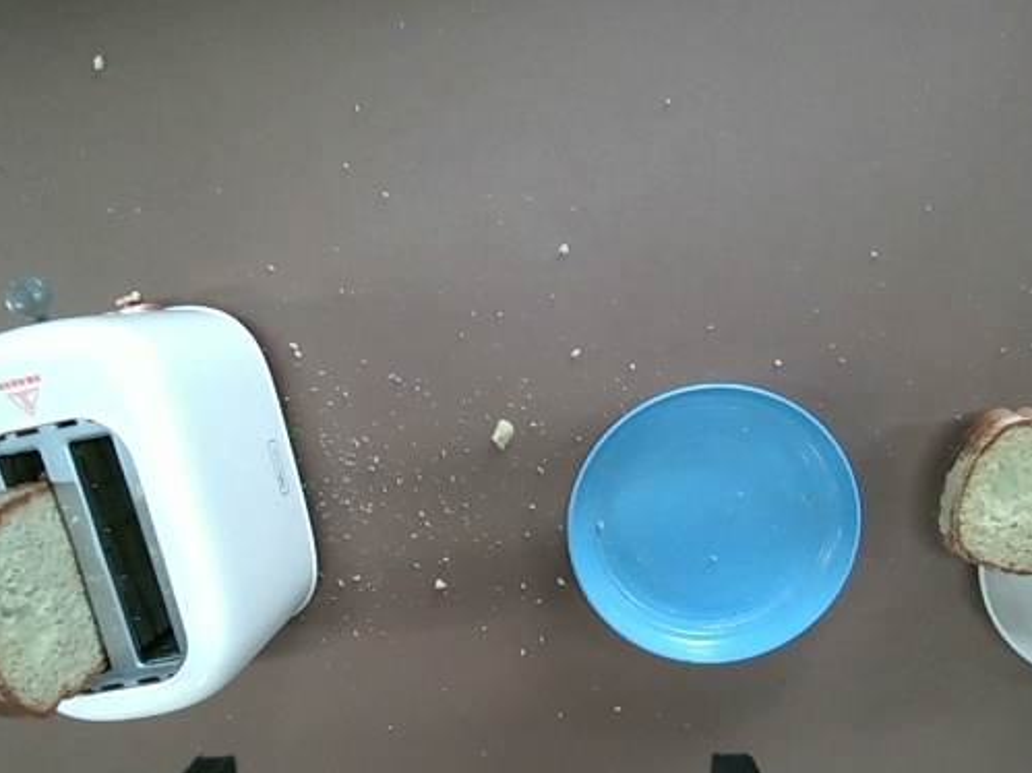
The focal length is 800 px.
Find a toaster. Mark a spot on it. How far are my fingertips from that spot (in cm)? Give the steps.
Where the fingertips would meet: at (477, 770), depth ≈ 16.4 cm
Toaster: at (141, 406), depth ≈ 40.8 cm
Forward = object depth − fingertip depth = 40.8 − 16.4 = 24.4 cm
Right of the fingertips ≈ -18.7 cm
Down from the fingertips ≈ -9.4 cm
Straight-line distance = √(forward² + right² + down²) = √(24.4² + (-18.7)² + (-9.4)²) = 32.1 cm
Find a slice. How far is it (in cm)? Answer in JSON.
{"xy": [9, 598], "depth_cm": 38.1}
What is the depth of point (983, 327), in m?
0.526
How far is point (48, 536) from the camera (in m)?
0.415
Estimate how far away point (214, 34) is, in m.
0.514
